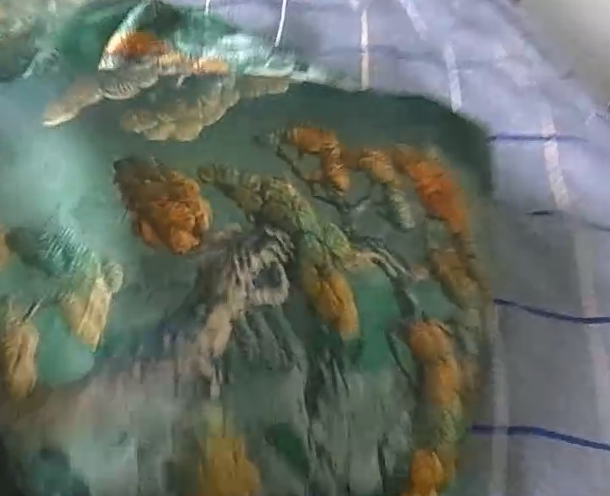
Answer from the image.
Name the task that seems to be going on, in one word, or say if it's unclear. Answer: Unclear
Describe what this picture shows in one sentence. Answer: A blurry close-up shows a green item with a textured orange, green and beige design, lying on pale bluish fabric with dark blue and whitish lines.
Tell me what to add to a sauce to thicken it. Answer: a cornstarch slurry
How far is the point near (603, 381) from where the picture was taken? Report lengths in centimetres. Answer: 16.1 centimetres
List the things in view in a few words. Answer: patterned green item, pale lined fabric
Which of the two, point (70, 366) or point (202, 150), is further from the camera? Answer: point (202, 150)
